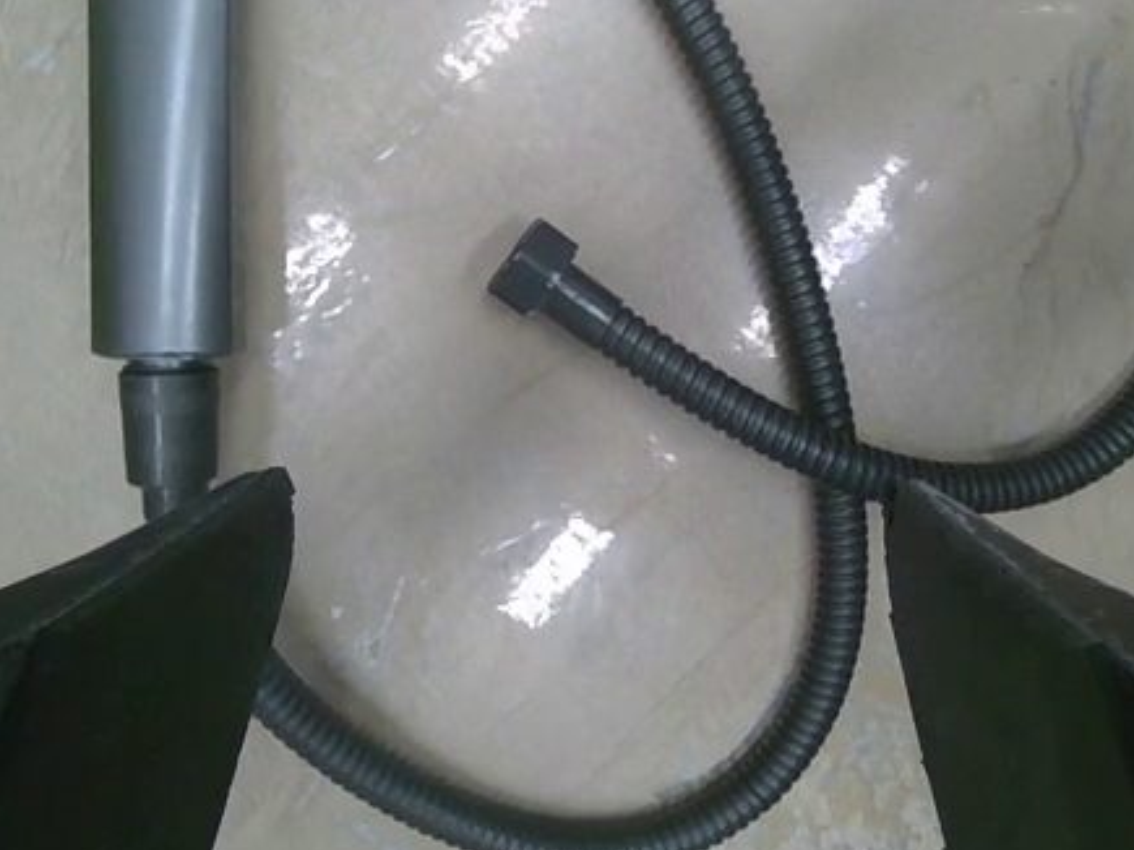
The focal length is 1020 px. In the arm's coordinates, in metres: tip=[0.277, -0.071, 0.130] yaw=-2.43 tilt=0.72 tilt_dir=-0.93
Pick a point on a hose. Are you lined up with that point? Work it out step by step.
Hose: at (671, 833)
Where the gripper would land, going straight down: (572, 372)
Offset right in the image ≈ 0.026 m
Offset up in the image ≈ -0.127 m
Image right, in the arm's axes = (cos(yaw), sin(yaw)) = (cos(-2.43), sin(-2.43)) = (-0.757, -0.653)
Image up, in the arm's axes = (-sin(yaw), cos(yaw)) = (0.653, -0.757)
Move = offset right * image right + offset up * image up = 0.026 * (-0.757, -0.653) + (-0.127) * (0.653, -0.757) = (-0.103, 0.079) m
Goal = tip + move = (0.277, -0.071) + (-0.103, 0.079) = (0.174, 0.008) m
Distance to move = sqrt((-0.103)^2 + 0.079^2) = 0.130 m
Lined up (within 0.02 m)? 0.130 >= 0.02, so no
